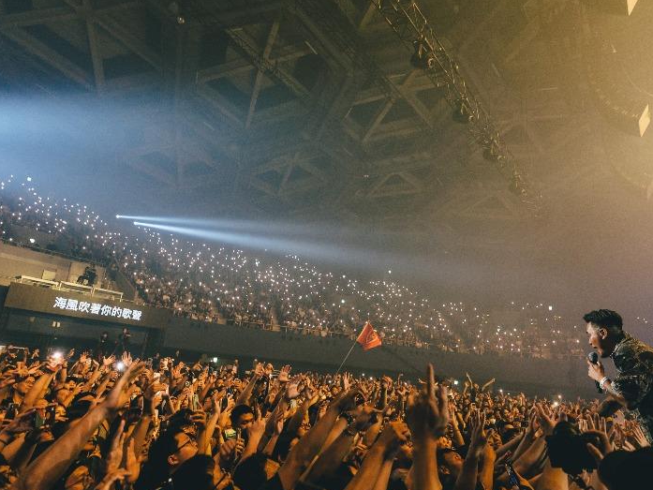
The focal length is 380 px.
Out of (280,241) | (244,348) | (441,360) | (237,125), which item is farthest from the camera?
(280,241)

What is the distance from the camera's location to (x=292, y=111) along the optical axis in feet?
50.9

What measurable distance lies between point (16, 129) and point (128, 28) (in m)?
7.69

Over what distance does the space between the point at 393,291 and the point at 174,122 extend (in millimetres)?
19883

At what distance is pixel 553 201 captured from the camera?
66.5ft

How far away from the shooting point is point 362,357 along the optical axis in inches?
878

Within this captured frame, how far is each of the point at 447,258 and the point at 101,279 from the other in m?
23.5

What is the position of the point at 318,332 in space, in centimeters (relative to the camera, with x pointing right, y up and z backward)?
(-43, -511, -2208)

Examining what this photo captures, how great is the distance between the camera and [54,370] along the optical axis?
7.62 m

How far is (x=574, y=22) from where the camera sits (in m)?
9.60

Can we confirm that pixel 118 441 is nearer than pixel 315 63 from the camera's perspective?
Yes

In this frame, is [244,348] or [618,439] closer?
[618,439]

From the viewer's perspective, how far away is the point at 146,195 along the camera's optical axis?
70.9 feet

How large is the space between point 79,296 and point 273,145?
32.5 feet

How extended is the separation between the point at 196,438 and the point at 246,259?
2336 centimetres

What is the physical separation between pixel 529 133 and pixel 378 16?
7.82m

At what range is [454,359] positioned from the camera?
2404cm

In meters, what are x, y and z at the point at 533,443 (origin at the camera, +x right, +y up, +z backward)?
(1.78, -1.70, -3.14)

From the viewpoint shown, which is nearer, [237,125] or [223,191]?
[237,125]

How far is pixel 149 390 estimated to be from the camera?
3.33 m

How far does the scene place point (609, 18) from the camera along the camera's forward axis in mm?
9778

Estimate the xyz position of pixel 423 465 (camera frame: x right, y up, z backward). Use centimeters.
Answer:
(33, -75, -126)

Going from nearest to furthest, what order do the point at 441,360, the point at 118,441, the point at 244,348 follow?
the point at 118,441, the point at 244,348, the point at 441,360
